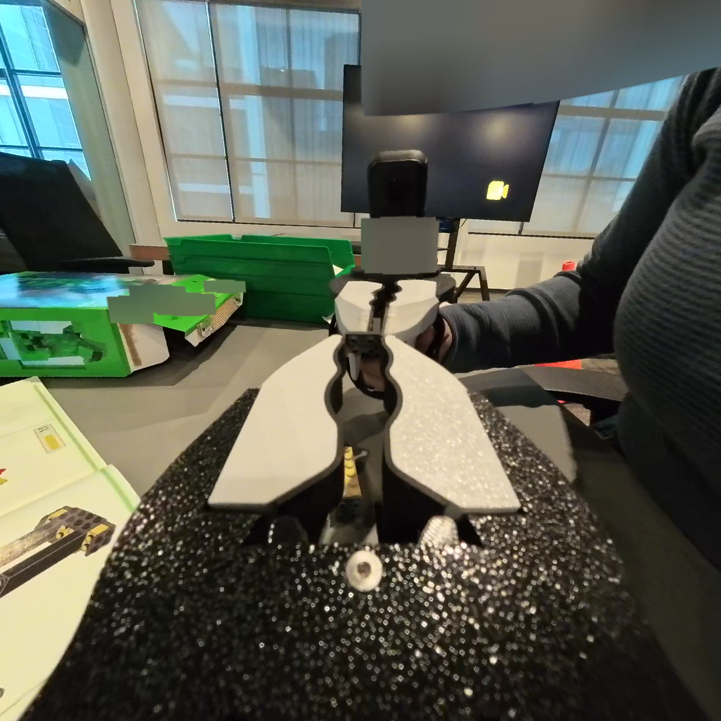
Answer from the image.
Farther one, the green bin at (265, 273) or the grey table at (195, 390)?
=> the green bin
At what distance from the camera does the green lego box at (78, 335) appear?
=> 30.3 centimetres
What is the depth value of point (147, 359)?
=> 33.8 centimetres
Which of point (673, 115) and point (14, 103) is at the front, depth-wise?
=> point (673, 115)
